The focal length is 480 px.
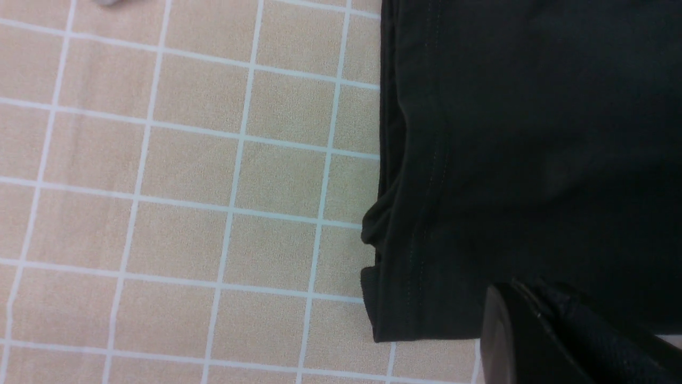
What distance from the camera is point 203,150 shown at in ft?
0.83

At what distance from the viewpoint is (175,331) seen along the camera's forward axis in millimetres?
245

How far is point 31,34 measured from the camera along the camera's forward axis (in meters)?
0.25

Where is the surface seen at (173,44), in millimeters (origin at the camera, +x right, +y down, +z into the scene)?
(-90, -81, 255)

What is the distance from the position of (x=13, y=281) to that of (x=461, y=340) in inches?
9.11

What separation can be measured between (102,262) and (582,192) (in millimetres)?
251

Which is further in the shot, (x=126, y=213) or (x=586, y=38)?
(x=586, y=38)

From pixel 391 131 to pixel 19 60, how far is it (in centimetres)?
19.4

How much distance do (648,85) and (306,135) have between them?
0.19 metres

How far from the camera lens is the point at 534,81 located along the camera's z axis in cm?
27.4

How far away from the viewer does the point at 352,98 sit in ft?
0.87

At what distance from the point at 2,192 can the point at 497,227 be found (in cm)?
25.3

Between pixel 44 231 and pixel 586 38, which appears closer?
pixel 44 231

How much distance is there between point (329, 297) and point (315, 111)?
3.97 inches

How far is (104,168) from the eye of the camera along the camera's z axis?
0.809 ft

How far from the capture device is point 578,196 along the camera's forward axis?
0.26m

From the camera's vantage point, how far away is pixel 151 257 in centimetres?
24.6

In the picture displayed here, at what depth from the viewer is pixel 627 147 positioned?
257mm

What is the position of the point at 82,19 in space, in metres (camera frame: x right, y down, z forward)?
(-0.135, -0.092, 0.250)

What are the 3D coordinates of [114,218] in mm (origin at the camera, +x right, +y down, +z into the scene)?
(-116, 10, 245)
